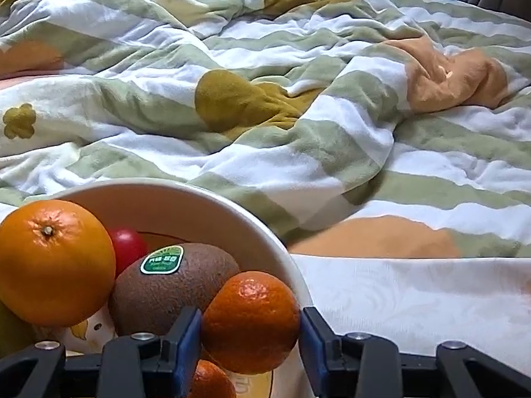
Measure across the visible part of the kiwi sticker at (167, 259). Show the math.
Actual size ≈ 1.8 cm
Endpoints: (142, 261), (183, 259)
Size in pixels = √((183 - 142)² + (261 - 259)²) = 41 px
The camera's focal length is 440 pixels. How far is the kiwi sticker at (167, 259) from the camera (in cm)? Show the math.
Distance from the camera = focal length × actual size / size in pixels = 440 × 1.8 / 41 = 19.3 cm
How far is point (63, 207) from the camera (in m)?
0.177
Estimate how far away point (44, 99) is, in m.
0.618
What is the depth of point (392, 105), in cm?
56.9
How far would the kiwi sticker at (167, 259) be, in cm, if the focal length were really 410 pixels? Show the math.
Distance from the camera = focal length × actual size / size in pixels = 410 × 1.8 / 41 = 18.0 cm
